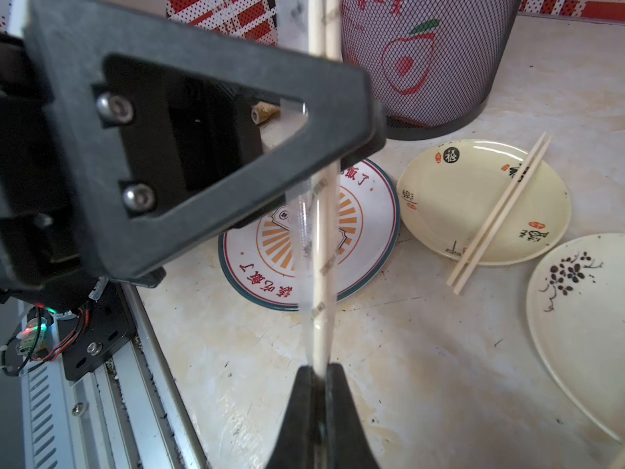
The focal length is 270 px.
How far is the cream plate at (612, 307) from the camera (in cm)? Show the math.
Physical size ≈ 15.0 cm
Edges: (612, 233), (612, 436)
Size in the image = 436 - 233 = 203 px
Distance = focal length · physical size / size in the image = 270 · 15.0 / 203 = 20.0 cm
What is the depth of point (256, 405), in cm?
22.5
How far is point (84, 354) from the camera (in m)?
0.279
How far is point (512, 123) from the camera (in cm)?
33.8
